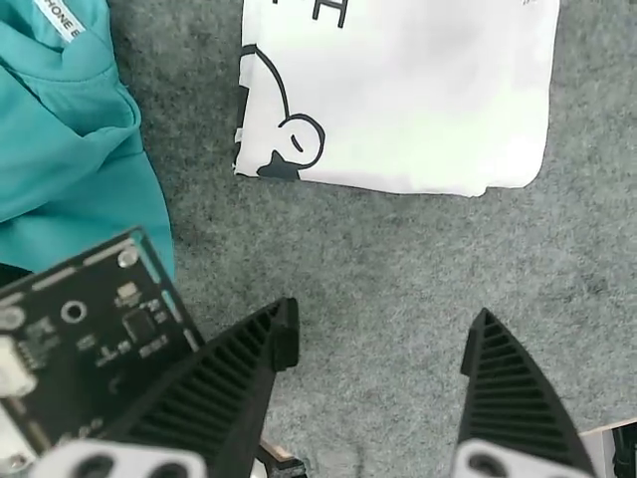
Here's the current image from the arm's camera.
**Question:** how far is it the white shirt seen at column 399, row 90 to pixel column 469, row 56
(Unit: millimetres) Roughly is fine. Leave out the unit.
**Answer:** 38

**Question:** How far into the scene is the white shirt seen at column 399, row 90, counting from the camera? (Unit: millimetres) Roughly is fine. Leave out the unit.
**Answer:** 228

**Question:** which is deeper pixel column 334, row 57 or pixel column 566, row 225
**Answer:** pixel column 566, row 225

